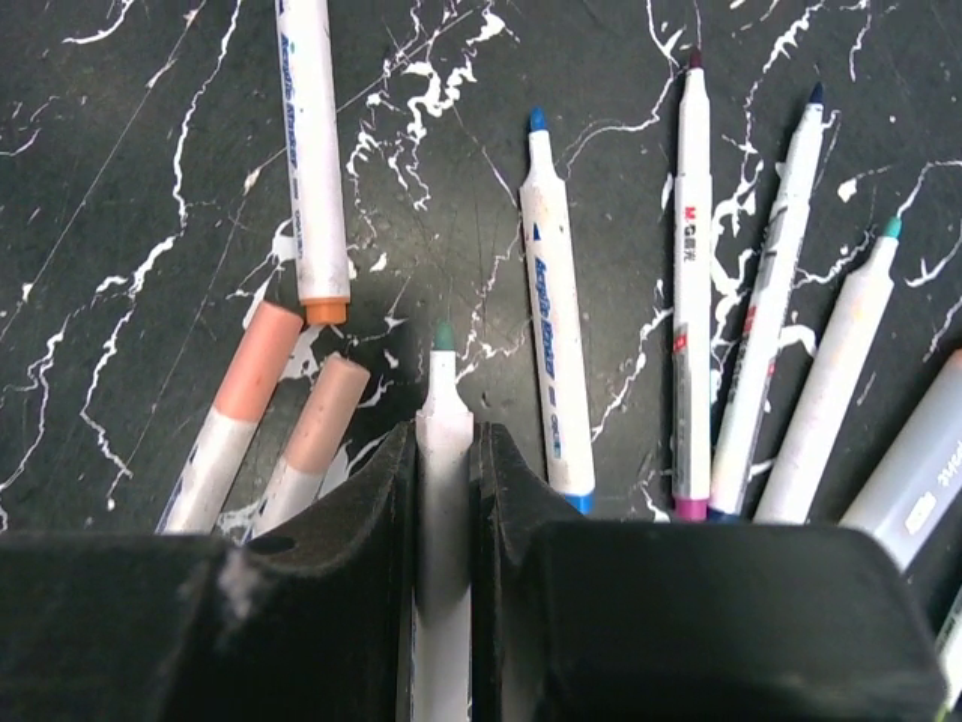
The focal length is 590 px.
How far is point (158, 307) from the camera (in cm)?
15.4
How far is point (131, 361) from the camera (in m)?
0.15
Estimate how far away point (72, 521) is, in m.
0.15
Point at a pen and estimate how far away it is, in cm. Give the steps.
Pixel: (789, 211)
Edge pixels: (750, 297), (786, 306)
Size in pixels = sqrt((786 - 750)^2 + (306 - 297)^2) = 37 px
Actual size ≈ 1.0 cm
Depth = focal length * actual size / size in pixels = 590 * 1.0 / 37 = 15.9 cm
